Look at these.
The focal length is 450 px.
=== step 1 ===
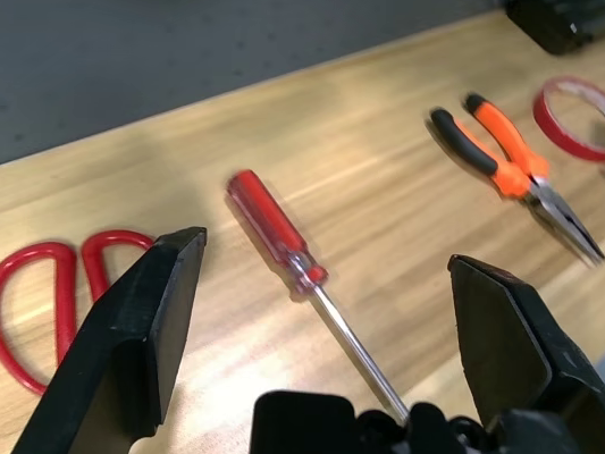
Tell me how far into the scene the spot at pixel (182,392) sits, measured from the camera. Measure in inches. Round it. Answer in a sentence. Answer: The camera sees the spot at pixel (182,392) at a depth of 9in.
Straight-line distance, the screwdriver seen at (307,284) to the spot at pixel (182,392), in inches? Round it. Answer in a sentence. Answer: From the screwdriver seen at (307,284) to the spot at pixel (182,392) it is 3in.
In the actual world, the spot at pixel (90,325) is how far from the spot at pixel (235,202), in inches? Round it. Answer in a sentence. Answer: As the crow flies, the spot at pixel (90,325) to the spot at pixel (235,202) is 8in.
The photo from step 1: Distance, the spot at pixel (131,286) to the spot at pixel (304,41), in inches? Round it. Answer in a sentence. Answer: The Euclidean distance from the spot at pixel (131,286) to the spot at pixel (304,41) measures 11in.
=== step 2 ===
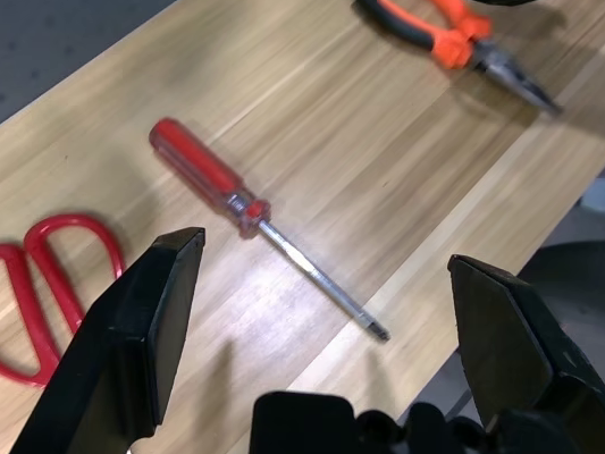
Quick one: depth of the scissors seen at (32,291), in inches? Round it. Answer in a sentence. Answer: From where the picture was taken, the scissors seen at (32,291) is about 10in away.
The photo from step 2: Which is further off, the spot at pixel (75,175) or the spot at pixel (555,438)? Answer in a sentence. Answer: Depth comparison of the spot at pixel (75,175) and the spot at pixel (555,438): the farther is the spot at pixel (75,175).
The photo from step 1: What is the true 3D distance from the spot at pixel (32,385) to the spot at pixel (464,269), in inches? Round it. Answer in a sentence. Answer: The direct distance between the spot at pixel (32,385) and the spot at pixel (464,269) works out to 8in.
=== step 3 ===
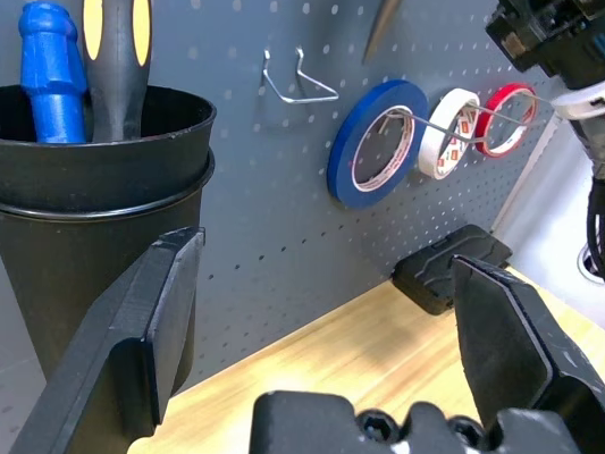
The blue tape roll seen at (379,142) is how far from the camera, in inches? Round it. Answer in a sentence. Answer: The depth of the blue tape roll seen at (379,142) is 16in.
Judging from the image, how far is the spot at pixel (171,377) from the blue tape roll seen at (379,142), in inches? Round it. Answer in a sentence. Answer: The distance separating the spot at pixel (171,377) and the blue tape roll seen at (379,142) is roughly 13in.
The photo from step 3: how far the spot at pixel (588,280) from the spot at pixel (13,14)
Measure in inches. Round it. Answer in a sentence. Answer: The spot at pixel (588,280) and the spot at pixel (13,14) are 46in apart.
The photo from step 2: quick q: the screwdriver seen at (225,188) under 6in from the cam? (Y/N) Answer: N.
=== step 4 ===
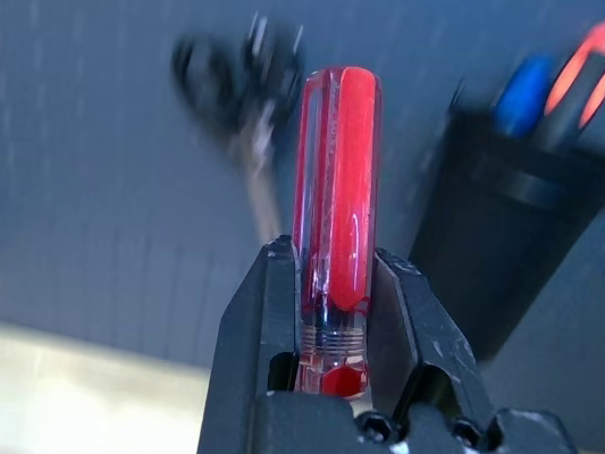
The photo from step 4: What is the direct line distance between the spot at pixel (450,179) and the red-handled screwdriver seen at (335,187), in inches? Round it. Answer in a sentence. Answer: The distance of the spot at pixel (450,179) from the red-handled screwdriver seen at (335,187) is about 5in.
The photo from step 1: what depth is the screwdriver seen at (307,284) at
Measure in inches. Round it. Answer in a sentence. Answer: From where the picture was taken, the screwdriver seen at (307,284) is about 10in away.
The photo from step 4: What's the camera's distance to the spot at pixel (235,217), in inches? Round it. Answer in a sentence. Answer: The distance from the camera to the spot at pixel (235,217) is 12in.
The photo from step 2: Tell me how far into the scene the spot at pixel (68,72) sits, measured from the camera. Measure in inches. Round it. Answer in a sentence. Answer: The spot at pixel (68,72) is at a depth of 11in.
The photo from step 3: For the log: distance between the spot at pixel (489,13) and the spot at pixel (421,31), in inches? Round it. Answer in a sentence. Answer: Between the spot at pixel (489,13) and the spot at pixel (421,31), the distance is 4in.
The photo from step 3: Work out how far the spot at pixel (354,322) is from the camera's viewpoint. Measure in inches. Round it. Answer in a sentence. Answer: Along the camera's viewing axis, the spot at pixel (354,322) is 21in out.
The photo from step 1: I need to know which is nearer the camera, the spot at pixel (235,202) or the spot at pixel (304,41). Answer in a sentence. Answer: Measured from the camera, the closer of the spot at pixel (235,202) and the spot at pixel (304,41) is the spot at pixel (235,202).
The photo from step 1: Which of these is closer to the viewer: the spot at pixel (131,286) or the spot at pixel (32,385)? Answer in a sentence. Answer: Of the two, the spot at pixel (131,286) and the spot at pixel (32,385), the one nearest the camera is the spot at pixel (131,286).
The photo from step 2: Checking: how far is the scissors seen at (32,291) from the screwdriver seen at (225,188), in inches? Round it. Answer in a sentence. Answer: The Euclidean distance from the scissors seen at (32,291) to the screwdriver seen at (225,188) measures 5in.
